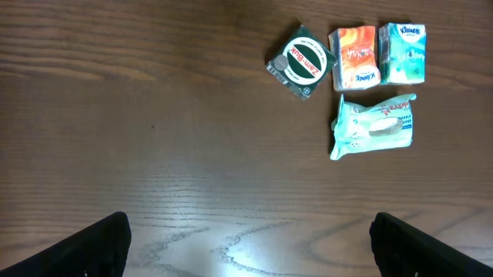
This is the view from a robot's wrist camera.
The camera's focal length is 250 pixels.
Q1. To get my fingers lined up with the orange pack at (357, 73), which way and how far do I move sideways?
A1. right by 0.131 m

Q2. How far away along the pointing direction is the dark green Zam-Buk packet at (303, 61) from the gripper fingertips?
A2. 0.237 m

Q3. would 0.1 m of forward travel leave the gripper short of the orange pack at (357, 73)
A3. yes

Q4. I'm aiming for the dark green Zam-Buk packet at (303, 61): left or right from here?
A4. right

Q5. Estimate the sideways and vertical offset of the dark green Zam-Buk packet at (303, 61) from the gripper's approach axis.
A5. right by 0.066 m and up by 0.024 m

